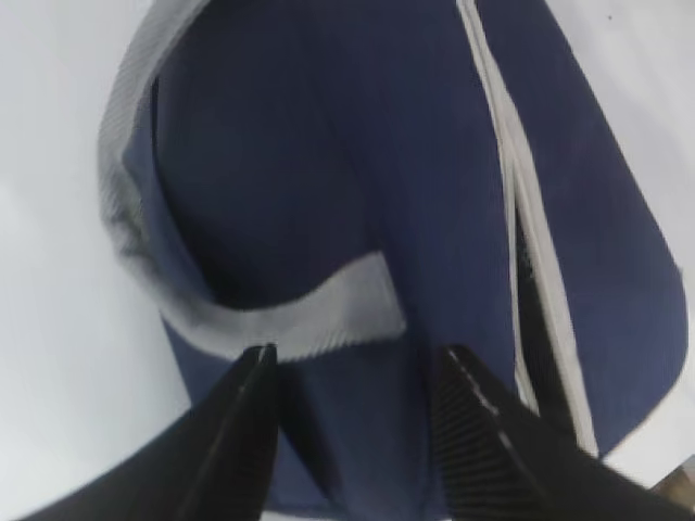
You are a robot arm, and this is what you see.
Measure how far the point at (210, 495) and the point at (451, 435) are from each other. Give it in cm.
Approximately 5.3 centimetres.
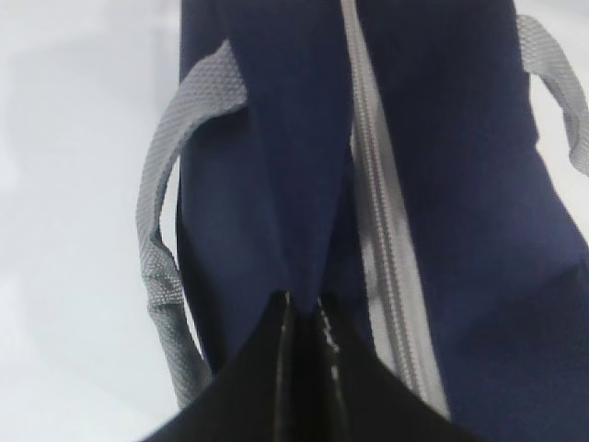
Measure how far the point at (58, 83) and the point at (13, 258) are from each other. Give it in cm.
Approximately 14.0 centimetres.
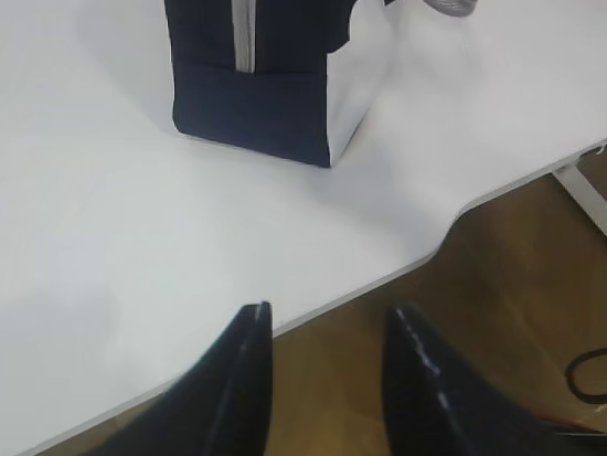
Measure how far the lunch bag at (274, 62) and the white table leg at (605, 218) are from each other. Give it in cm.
Approximately 112.2 centimetres.
